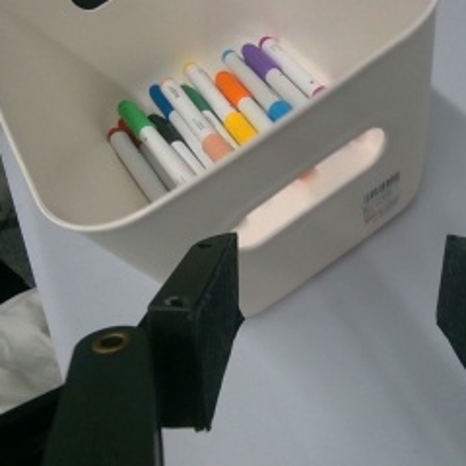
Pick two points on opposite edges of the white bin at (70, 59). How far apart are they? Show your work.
Physical size ≈ 18.7 cm
Edge pixels: (16, 157), (422, 157)
Size in the image = 422 − 16 = 406 px
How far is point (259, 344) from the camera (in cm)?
26.2
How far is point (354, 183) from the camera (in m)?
0.204
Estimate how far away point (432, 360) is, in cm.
23.6
